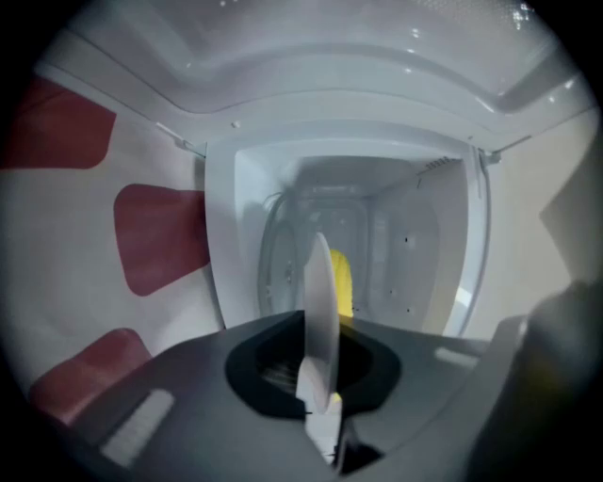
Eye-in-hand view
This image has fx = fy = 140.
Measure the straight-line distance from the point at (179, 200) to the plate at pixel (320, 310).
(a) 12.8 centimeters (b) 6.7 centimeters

(a)

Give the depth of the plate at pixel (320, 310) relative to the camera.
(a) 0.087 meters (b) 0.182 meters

(a)

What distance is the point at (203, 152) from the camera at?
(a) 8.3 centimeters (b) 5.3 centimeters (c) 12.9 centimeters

(a)

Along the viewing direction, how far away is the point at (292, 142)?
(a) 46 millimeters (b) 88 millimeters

(b)

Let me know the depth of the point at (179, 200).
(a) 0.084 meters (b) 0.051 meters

(a)

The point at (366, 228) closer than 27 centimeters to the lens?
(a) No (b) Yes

(a)

